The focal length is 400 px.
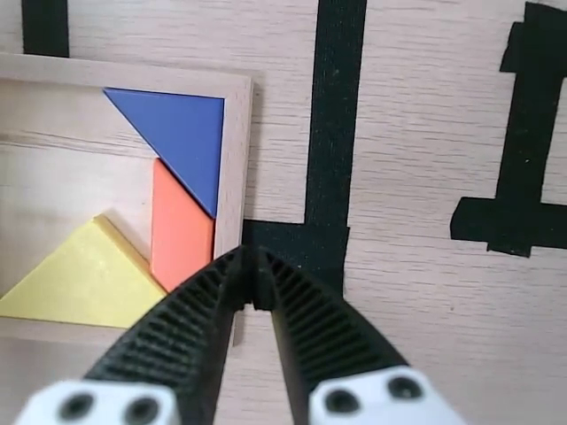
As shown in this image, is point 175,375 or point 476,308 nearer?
point 175,375

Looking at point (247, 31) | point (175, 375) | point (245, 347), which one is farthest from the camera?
point (245, 347)

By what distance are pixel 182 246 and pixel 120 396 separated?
98mm

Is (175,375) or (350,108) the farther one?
(350,108)

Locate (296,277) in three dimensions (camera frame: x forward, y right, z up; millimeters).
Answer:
(116, 5, -21)

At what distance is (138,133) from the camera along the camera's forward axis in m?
0.164

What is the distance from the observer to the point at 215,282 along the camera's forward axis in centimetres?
11.5

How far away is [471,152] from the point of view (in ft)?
0.541

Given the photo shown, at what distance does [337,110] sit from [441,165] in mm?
48

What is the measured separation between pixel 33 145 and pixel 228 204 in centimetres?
8.7

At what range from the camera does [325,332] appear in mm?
95

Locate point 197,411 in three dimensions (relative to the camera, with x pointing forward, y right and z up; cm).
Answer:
(8.2, -1.6, -4.2)

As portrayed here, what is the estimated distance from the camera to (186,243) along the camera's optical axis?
0.170 m

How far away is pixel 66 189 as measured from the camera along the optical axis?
0.174m

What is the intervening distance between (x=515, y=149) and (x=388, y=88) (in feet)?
0.188

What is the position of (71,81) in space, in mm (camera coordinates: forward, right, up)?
(162, -83, 50)

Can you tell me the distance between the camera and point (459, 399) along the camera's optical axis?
0.186 m

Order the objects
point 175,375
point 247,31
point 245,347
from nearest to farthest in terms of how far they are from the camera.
point 175,375
point 247,31
point 245,347

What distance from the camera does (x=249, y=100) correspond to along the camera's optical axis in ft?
0.522

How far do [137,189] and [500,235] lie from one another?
6.13 inches

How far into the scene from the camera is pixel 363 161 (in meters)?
0.168

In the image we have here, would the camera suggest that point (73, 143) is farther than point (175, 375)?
Yes

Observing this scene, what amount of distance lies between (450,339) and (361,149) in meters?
0.094
